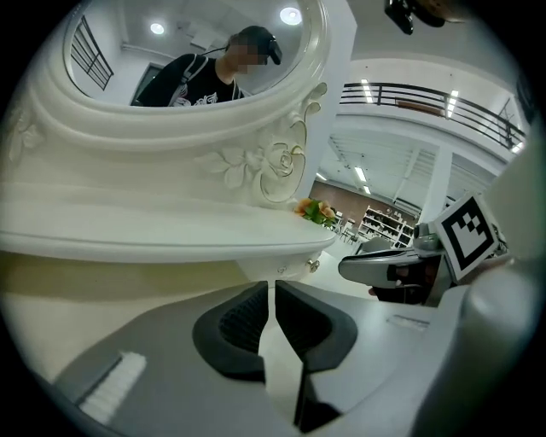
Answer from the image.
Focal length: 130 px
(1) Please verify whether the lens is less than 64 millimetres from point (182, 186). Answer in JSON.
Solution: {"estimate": false}
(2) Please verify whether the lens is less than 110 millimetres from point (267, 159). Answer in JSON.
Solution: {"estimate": false}
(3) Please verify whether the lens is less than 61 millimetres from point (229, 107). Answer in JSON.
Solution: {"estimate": false}
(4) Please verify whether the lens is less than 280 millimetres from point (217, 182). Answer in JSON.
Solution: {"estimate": true}
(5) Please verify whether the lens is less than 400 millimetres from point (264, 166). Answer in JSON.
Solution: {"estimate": true}
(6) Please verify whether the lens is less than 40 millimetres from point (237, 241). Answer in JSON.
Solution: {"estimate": false}
